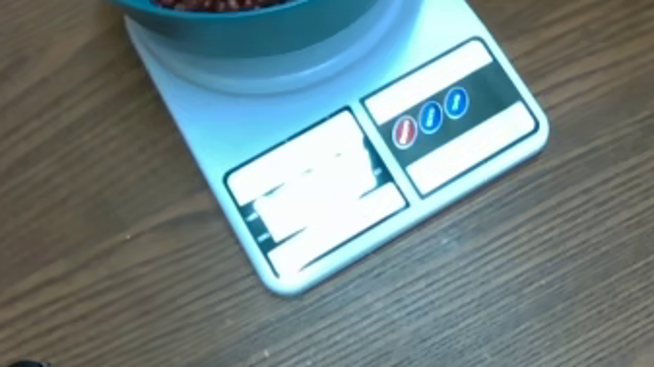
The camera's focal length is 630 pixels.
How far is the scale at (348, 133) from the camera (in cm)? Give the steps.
True size ≈ 15.0 cm
Opposite edges: (201, 164), (469, 7)
Size in the image = √((469 - 201)² + (164 - 7)²) = 311 px
Depth = focal length · true size / size in the image = 630 · 15.0 / 311 = 30.4 cm
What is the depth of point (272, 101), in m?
0.298
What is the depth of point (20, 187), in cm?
31.2
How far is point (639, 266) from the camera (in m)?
0.289
